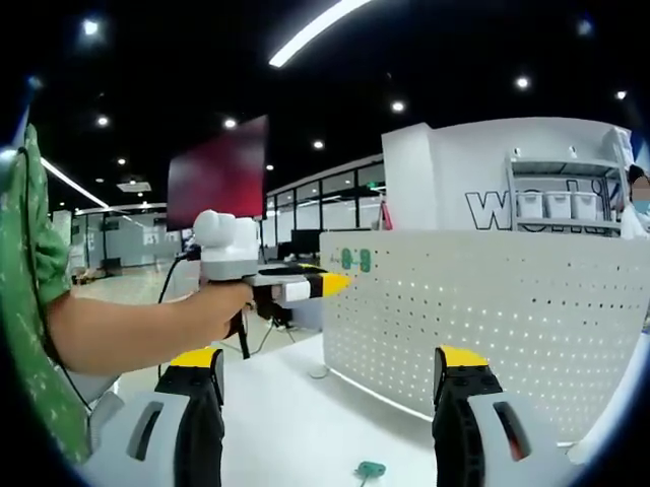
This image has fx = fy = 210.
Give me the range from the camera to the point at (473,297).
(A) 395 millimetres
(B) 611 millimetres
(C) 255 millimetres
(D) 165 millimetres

(C)

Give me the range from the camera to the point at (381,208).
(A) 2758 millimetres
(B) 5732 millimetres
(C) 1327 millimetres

(A)

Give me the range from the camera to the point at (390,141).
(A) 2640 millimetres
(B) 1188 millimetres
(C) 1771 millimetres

(A)

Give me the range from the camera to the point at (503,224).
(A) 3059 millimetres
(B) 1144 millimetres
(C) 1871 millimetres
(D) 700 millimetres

(C)

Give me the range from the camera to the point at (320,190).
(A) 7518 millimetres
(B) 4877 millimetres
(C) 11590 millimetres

(B)

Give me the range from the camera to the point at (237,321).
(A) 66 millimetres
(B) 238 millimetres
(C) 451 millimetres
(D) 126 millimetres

(B)

